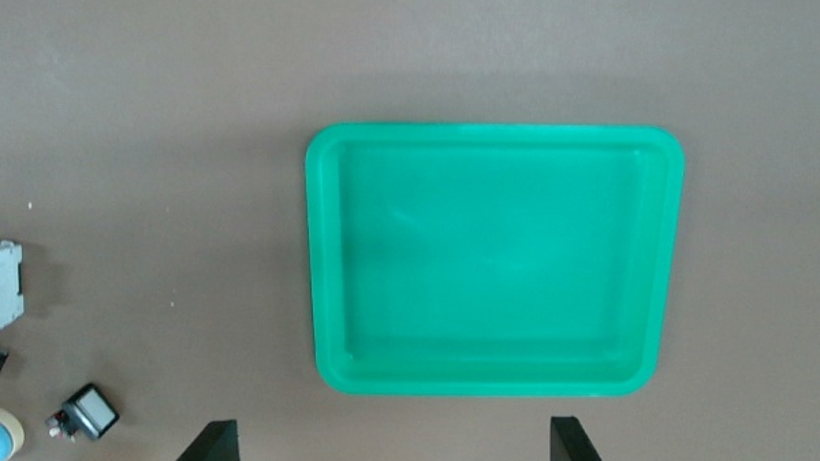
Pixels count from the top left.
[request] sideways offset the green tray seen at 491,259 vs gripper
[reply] right by 2.9 inches
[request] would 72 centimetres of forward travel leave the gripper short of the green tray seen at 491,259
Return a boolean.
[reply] false
